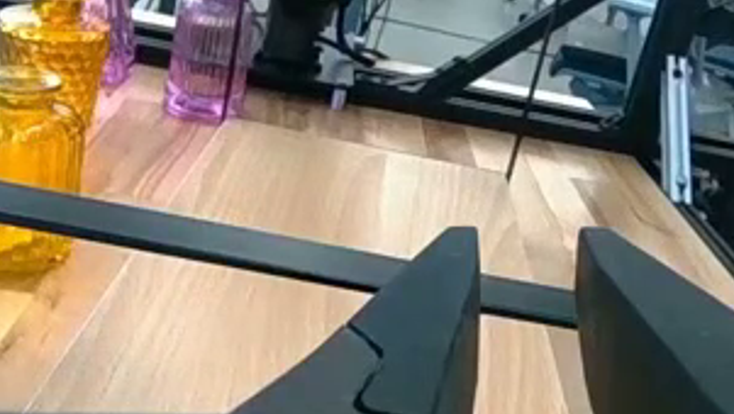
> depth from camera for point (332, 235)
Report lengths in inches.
17
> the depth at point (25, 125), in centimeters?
40
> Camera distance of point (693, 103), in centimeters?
75
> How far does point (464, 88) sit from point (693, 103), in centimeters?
23
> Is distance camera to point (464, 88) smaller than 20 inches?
no
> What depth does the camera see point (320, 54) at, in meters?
0.77
